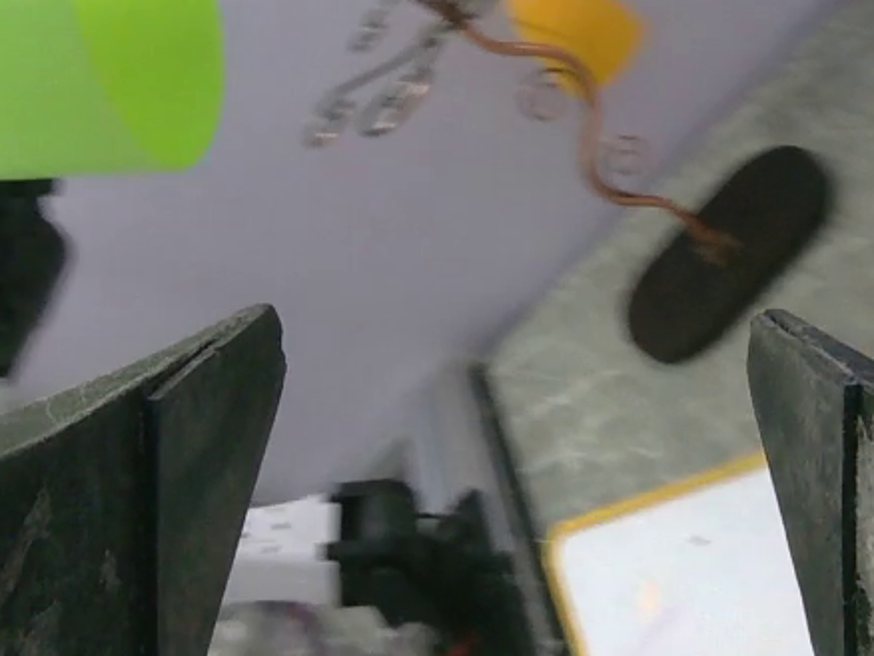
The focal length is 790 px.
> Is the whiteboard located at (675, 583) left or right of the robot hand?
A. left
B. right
B
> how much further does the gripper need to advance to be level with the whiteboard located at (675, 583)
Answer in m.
0.028 m
